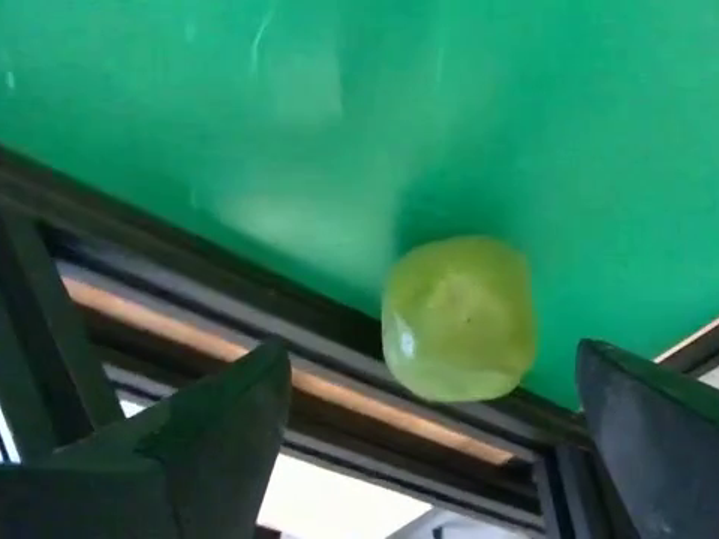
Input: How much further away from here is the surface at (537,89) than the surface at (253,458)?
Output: 0.035 m
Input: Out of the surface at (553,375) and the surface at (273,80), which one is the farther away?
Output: The surface at (553,375)
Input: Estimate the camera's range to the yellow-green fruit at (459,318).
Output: 0.126 m
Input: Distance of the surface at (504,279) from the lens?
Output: 0.131 m
